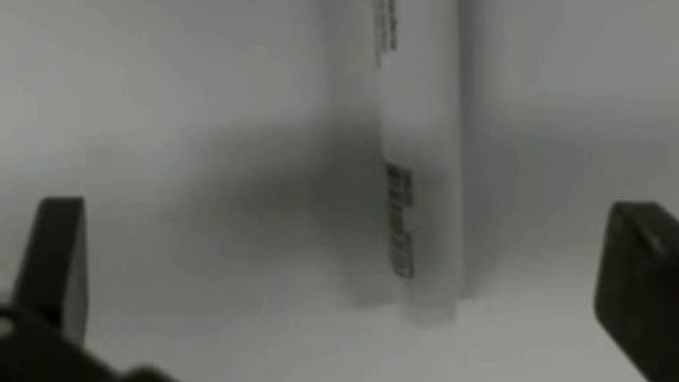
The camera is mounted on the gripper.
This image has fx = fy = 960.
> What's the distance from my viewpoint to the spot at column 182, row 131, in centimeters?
Approx. 19.4 cm
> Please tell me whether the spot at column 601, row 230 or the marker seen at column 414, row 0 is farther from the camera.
The spot at column 601, row 230
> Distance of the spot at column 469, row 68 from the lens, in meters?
Approx. 0.198 m
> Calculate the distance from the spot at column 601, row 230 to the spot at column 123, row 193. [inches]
Approx. 4.0 in
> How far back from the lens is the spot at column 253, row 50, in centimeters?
Approx. 18.8 cm
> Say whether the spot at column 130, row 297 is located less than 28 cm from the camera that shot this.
Yes
